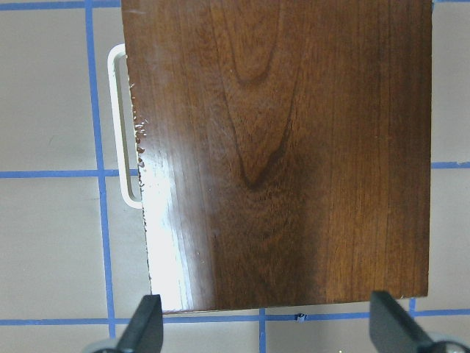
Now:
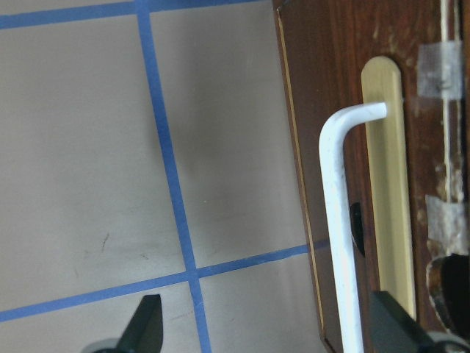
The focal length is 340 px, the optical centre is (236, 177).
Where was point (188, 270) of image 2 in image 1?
[98, 169]
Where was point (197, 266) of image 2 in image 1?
[104, 168]
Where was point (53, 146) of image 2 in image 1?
[30, 77]
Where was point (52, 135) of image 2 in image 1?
[30, 71]
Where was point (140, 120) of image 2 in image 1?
[80, 69]
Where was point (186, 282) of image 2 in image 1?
[96, 177]
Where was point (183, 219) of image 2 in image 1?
[98, 134]
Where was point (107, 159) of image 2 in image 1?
[58, 90]
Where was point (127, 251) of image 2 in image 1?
[62, 148]
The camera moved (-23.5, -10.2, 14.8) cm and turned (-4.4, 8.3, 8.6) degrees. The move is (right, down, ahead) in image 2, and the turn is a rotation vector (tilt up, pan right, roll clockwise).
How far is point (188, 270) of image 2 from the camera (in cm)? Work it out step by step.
In image 1: (98, 169)
Lens distortion: small
Without the rotation = (98, 169) rotated by (4.4, -8.3, -8.6) degrees = (35, 168)
Parallax in x = 35 - 188 = -153 px
Pixels from centre = 35 - 236 = -201 px
Depth = (focal length · move right - pixels from centre · move ahead) / parallax = (340 · (-23.5) - (-201) · 14.8) / (-153) = (-7990 - (-2974.8)) / (-153) = -5015.2 / (-153) = 32.8 cm
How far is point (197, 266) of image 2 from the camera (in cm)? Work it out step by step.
In image 1: (104, 168)
Lens distortion: small
Without the rotation = (104, 168) rotated by (4.4, -8.3, -8.6) degrees = (41, 165)
Parallax in x = 41 - 197 = -156 px
Pixels from centre = 41 - 236 = -195 px
Depth = (focal length · move right - pixels from centre · move ahead) / parallax = (340 · (-23.5) - (-195) · 14.8) / (-156) = (-7990 - (-2886)) / (-156) = -5104 / (-156) = 32.7 cm
